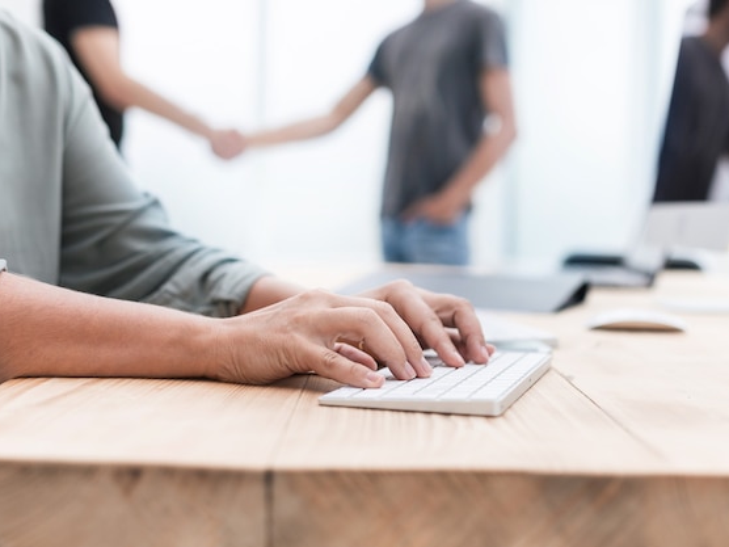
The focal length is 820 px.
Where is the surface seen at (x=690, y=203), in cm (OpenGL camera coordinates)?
(57, 12, -143)

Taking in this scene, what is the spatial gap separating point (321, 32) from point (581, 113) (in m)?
1.26

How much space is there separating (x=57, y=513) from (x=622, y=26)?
3793 mm

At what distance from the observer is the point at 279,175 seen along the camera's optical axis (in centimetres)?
390

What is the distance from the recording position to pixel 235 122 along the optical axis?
12.7 feet

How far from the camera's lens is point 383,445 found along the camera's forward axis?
442 mm

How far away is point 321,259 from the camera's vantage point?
12.6ft

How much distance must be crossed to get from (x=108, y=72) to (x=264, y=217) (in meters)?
1.95

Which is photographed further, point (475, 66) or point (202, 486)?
point (475, 66)

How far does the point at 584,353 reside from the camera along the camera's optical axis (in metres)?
0.82

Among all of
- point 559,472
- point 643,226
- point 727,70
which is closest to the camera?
point 559,472

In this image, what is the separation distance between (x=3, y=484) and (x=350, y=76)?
361 cm

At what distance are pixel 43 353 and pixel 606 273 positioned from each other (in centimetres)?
143

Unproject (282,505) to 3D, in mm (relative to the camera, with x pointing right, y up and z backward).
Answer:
(-39, -110, -390)

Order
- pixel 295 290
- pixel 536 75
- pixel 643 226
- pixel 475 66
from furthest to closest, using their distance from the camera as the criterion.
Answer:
1. pixel 536 75
2. pixel 475 66
3. pixel 643 226
4. pixel 295 290

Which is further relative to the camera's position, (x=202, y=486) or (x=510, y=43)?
(x=510, y=43)

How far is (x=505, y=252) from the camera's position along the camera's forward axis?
382cm

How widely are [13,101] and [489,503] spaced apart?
0.71 m

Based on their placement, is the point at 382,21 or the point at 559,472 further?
the point at 382,21

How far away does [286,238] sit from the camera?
153 inches

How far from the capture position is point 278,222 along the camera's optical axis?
389 centimetres

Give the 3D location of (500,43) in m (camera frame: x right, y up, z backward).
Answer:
(0.36, 0.61, -2.19)

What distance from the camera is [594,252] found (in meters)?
2.10
